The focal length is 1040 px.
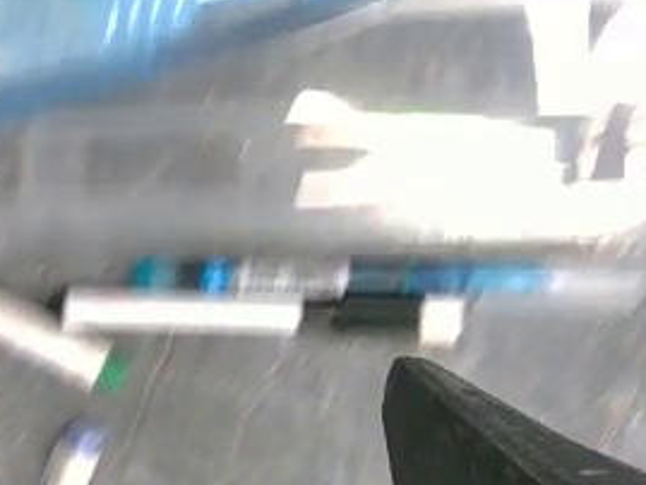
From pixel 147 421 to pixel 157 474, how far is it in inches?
0.63

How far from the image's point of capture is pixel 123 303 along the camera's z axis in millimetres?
290

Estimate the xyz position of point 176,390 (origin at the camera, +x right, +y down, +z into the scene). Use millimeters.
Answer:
(-43, 43, 301)

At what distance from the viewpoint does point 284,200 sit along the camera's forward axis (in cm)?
30.4

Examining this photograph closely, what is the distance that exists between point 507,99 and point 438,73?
0.02 m

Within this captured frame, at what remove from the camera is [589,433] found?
0.32 m

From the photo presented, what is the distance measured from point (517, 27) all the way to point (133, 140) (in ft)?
0.37

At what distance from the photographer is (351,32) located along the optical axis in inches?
12.02

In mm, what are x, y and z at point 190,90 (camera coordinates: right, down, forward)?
(-39, -44, 299)

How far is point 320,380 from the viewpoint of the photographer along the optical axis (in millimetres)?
308

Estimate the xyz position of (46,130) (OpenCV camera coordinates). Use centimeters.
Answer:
(-8.0, -3.2, 29.3)

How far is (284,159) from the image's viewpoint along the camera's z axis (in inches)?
11.95

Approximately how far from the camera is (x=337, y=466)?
30.9 cm

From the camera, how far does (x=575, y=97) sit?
31.5cm

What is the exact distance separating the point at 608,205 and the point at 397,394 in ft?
0.60

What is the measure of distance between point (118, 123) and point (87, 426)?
88mm

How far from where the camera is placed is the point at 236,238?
0.991ft
